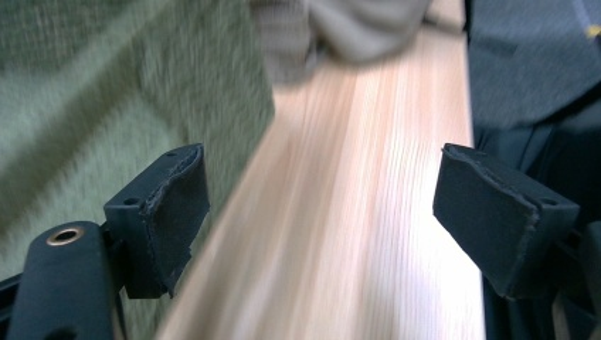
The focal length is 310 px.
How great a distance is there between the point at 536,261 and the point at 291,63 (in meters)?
0.215

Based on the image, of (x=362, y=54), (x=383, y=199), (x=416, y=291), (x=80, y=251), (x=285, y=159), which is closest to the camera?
(x=80, y=251)

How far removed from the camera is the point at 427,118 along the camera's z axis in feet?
0.714

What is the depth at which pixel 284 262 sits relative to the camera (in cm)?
17.8

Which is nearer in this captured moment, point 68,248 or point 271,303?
point 68,248

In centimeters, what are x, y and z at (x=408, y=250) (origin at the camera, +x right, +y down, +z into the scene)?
(6.0, 4.4, 17.0)

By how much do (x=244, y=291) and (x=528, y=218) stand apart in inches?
5.78

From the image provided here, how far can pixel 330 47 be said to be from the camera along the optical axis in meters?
0.263

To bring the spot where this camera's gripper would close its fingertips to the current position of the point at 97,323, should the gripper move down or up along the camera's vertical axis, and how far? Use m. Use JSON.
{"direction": "down", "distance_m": 0.021}

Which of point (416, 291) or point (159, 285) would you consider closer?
point (159, 285)

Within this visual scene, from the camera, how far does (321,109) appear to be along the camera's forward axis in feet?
0.785

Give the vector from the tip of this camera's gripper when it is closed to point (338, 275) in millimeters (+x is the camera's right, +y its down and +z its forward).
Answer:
(11, 56, 58)

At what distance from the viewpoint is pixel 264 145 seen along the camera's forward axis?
0.229 m

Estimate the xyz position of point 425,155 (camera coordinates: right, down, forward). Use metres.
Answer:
(0.082, -0.010, 0.202)

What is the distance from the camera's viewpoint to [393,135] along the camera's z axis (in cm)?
21.5

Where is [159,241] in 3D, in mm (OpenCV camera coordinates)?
(-32, 16, 70)

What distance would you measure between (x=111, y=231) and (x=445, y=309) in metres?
0.153

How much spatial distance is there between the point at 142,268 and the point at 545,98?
115.3 cm

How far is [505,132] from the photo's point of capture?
29.7 centimetres

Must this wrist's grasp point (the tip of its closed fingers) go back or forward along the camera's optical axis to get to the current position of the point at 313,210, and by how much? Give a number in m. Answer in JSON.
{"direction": "forward", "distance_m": 0.081}

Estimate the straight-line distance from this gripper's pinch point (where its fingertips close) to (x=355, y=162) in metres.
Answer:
0.100

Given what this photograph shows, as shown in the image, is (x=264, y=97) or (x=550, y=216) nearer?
(x=550, y=216)

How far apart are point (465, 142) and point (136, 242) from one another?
0.201 metres

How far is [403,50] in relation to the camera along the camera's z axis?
260 millimetres

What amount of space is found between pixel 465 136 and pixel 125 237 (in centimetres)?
20.6

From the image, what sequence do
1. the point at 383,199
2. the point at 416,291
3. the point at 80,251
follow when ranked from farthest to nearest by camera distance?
the point at 383,199
the point at 416,291
the point at 80,251

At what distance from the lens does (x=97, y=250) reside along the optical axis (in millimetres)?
61
